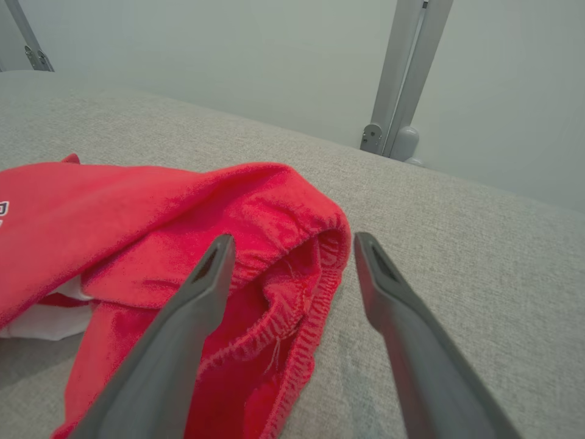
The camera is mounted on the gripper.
Depth estimate for the spot at column 323, row 405, please.
[A] 228 millimetres [B] 134 millimetres
Answer:
B
Is the gap between the camera and the elastic waistband near column 314, row 256 smaller than 70 millimetres?
[A] Yes [B] No
Answer:
B
Is the spot at column 145, row 294 or the spot at column 341, row 22 the nearer one?
[A] the spot at column 341, row 22 [B] the spot at column 145, row 294
Answer:
B
